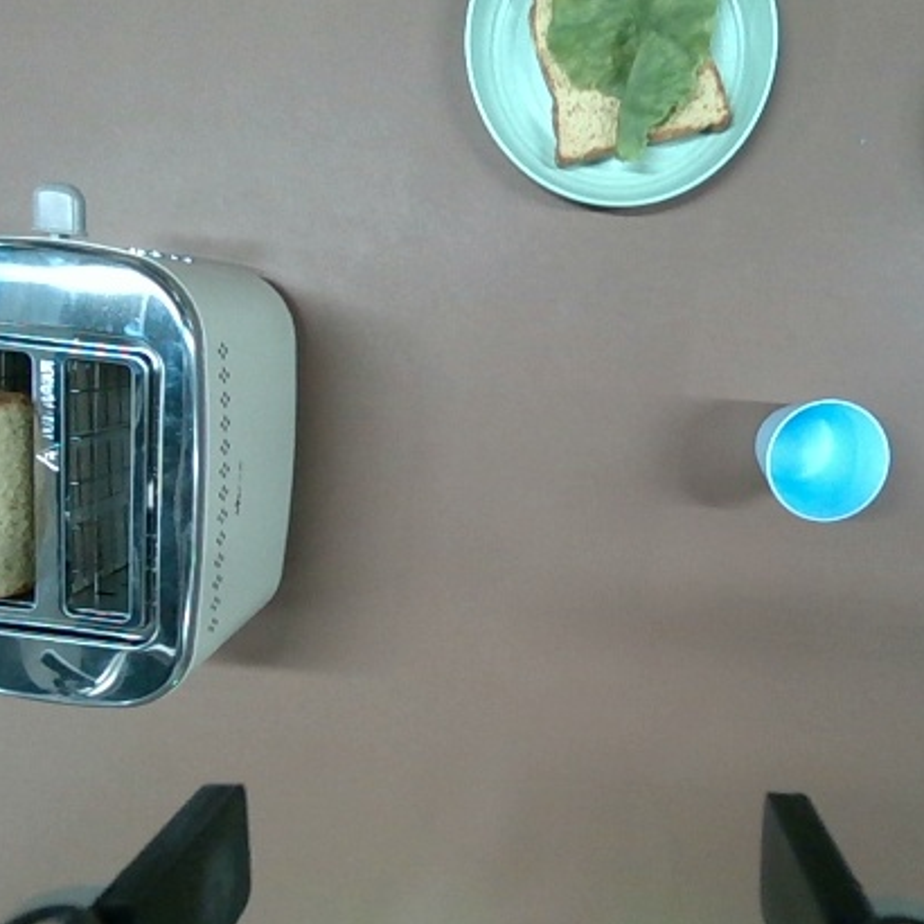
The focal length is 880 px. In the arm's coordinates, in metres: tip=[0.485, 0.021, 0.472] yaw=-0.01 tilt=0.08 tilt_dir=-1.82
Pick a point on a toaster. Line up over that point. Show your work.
Toaster: pixel (152, 359)
Going straight down, the gripper lands at: (559, 486)
Gap right in the image ≈ -0.202 m
Gap up in the image ≈ 0.096 m
Image right, in the arm's axes = (cos(yaw), sin(yaw)) = (cos(-0.01), sin(-0.01)) = (1.000, -0.010)
Image up, in the arm's axes = (-sin(yaw), cos(yaw)) = (0.010, 1.000)
Move = gap right * image right + gap up * image up = -0.202 * (1.000, -0.010) + 0.096 * (0.010, 1.000) = (-0.201, 0.098) m
Goal = tip + move = (0.485, 0.021) + (-0.201, 0.098) = (0.284, 0.119) m
Length of the move = sqrt((-0.201)^2 + 0.098^2) = 0.224 m
Lined up before the move (within 0.02 m)? 0.224 >= 0.02, so no
